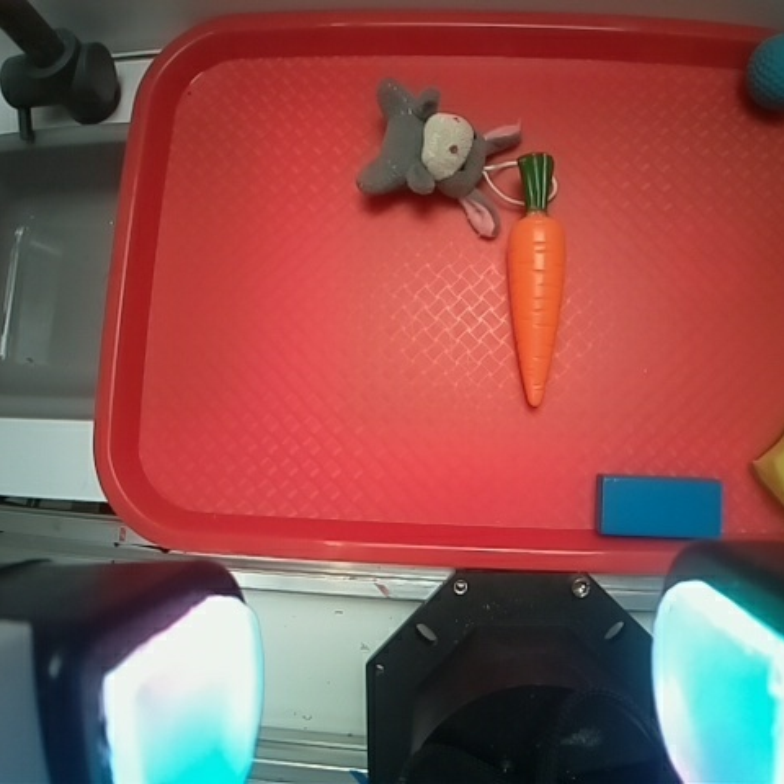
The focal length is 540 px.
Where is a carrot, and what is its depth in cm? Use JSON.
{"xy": [538, 236], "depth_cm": 28.0}
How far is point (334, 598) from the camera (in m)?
0.289
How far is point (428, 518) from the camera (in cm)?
28.6
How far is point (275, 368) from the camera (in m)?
0.296
